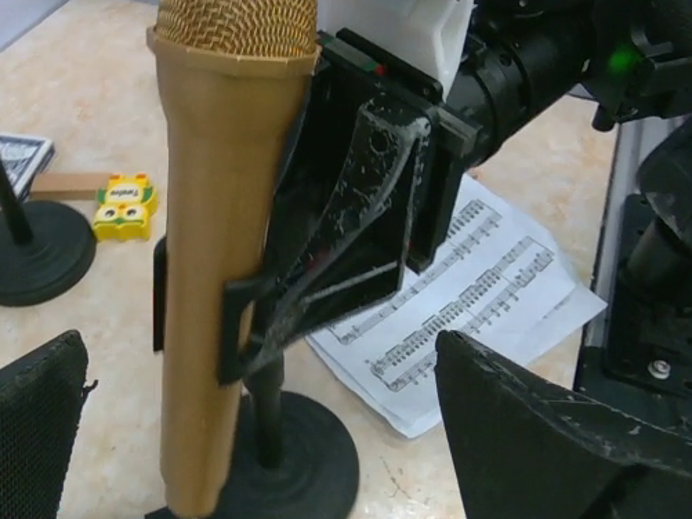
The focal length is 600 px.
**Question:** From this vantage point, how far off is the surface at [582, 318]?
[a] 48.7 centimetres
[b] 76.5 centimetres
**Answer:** a

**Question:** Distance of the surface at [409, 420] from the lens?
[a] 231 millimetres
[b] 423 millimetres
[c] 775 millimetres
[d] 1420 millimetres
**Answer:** b

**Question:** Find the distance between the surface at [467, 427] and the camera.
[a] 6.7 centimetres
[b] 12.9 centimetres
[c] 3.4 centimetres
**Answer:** b

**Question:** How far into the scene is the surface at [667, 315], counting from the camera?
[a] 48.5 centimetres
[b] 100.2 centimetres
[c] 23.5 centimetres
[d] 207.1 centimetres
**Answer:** a

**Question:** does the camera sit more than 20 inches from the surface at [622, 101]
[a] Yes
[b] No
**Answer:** b

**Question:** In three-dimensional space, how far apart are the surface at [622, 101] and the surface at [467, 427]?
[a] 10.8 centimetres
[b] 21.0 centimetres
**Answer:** b

